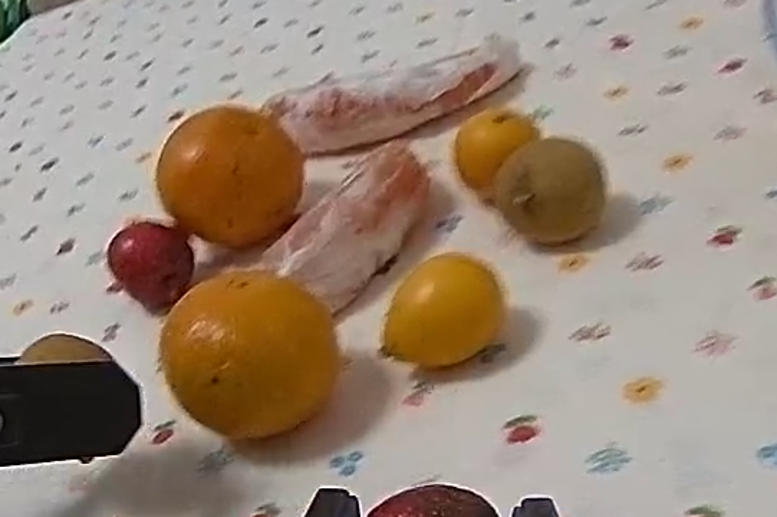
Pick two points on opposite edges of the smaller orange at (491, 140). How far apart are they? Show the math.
Actual size ≈ 2.3 cm
Endpoints: (460, 177), (517, 111)
Size in pixels = √((517 − 460)² + (177 − 111)²) = 87 px
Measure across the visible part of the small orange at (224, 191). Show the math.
Actual size ≈ 3.9 cm
Endpoints: (208, 240), (252, 110)
Size in pixels = √((252 − 208)² + (240 − 110)²) = 137 px
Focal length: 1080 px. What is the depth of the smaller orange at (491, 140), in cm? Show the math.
Depth = focal length × actual size / size in pixels = 1080 × 2.3 / 87 = 28.6 cm
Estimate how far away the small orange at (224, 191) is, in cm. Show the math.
Depth = focal length × actual size / size in pixels = 1080 × 3.9 / 137 = 30.7 cm
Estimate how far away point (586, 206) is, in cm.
25.5
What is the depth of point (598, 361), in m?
0.225
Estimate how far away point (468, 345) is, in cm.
23.2
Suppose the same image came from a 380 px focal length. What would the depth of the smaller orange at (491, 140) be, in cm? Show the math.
Depth = focal length × actual size / size in pixels = 380 × 2.3 / 87 = 10.0 cm
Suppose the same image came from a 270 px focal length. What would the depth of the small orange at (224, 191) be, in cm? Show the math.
Depth = focal length × actual size / size in pixels = 270 × 3.9 / 137 = 7.7 cm
